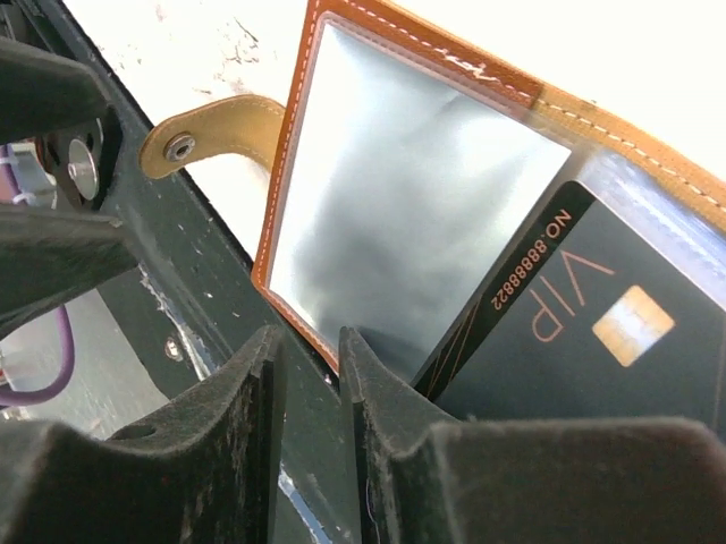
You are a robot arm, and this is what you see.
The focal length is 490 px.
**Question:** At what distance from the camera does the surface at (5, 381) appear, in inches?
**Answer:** 23 inches

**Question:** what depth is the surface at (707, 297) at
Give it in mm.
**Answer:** 81 millimeters

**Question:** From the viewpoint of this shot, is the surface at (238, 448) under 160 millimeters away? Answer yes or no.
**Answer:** yes

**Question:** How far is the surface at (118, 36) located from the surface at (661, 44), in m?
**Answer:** 0.20 meters

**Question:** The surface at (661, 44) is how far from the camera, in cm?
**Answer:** 9 centimeters

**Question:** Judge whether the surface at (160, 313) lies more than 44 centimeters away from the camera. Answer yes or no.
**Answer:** no

